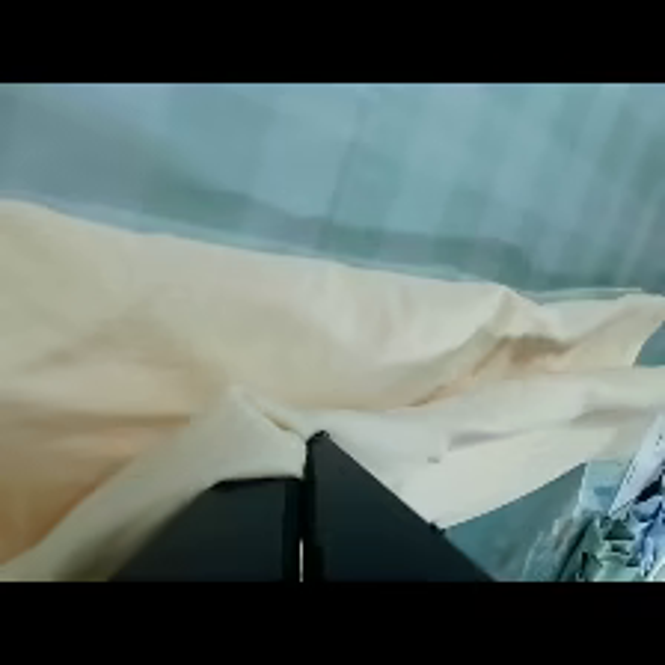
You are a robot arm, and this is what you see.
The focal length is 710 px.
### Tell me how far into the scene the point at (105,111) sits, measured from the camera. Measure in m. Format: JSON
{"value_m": 0.184}

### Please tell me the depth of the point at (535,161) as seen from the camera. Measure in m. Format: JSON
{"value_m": 0.367}

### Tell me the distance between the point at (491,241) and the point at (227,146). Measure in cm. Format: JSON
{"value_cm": 18.7}

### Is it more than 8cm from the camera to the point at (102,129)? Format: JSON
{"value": true}

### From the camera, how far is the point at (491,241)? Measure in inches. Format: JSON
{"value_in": 14.3}

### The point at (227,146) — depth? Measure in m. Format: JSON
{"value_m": 0.218}

